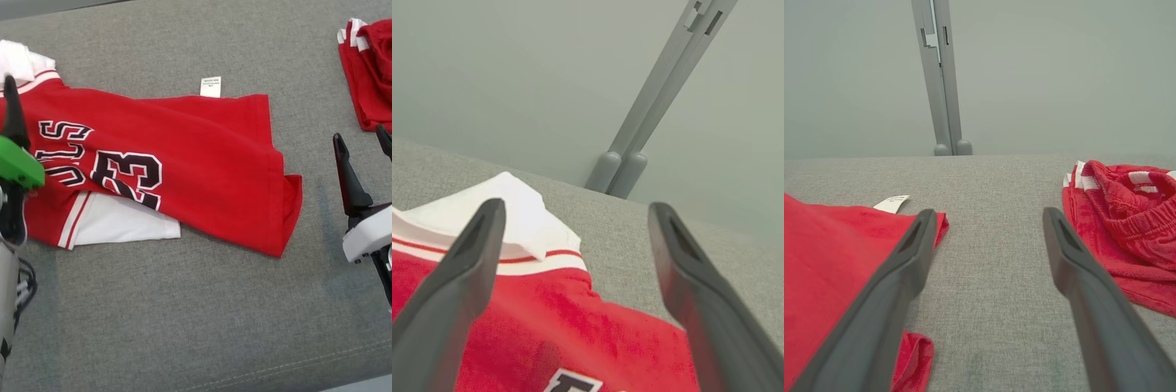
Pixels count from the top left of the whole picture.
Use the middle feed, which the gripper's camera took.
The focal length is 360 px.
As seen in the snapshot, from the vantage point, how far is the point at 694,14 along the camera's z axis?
50.4 centimetres

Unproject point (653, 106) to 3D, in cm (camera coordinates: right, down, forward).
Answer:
(10.9, -14.9, 60.2)

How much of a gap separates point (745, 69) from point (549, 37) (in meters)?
0.317

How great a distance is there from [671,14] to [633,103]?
0.140 metres

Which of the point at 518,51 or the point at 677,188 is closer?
the point at 518,51

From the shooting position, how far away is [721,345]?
0.068 metres

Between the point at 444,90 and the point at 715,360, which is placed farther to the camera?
the point at 444,90

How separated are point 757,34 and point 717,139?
0.625 ft

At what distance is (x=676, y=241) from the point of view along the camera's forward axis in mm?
89

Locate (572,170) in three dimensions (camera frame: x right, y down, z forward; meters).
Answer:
(-0.028, -0.048, 0.665)

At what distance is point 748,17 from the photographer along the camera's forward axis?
51.9cm

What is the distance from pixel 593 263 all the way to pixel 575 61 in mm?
381

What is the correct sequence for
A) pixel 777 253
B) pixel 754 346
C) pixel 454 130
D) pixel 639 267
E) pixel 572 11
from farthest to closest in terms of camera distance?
pixel 454 130 > pixel 572 11 > pixel 777 253 > pixel 639 267 > pixel 754 346

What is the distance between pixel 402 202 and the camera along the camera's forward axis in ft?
0.642

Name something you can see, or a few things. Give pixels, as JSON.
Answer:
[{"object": "jersey", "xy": [572, 337]}]

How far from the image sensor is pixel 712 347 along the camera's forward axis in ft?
0.228

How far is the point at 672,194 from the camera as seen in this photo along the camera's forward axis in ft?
2.508

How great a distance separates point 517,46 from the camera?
1.613 feet
